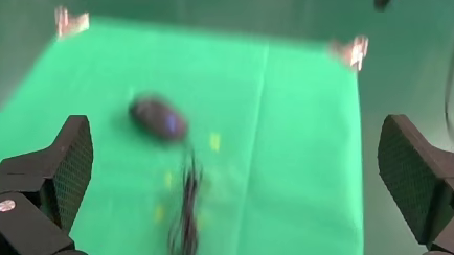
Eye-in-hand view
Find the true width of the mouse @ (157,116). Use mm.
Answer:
approx. 56 millimeters
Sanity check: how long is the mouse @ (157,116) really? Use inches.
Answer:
approx. 3.8 inches
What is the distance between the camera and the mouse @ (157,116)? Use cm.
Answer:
approx. 67.6 centimeters
